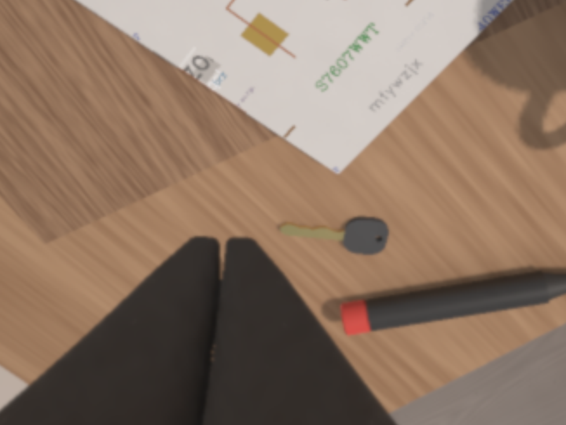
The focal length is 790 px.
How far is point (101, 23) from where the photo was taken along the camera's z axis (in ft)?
1.15

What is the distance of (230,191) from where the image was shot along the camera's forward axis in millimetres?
408

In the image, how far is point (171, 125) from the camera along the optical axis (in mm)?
384

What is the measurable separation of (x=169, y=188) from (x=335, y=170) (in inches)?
3.45

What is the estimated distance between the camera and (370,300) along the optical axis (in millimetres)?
442

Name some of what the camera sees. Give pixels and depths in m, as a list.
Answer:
- key (351,235): 0.420 m
- marker (460,300): 0.430 m

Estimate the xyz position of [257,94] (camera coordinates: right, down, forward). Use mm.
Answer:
(-12, -54, 359)

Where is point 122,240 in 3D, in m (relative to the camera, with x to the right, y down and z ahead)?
(-0.086, 0.015, 0.429)

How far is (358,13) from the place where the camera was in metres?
0.33

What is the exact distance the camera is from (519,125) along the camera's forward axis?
38.1 cm

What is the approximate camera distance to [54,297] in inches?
17.92

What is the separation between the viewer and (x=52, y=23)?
35.2 centimetres
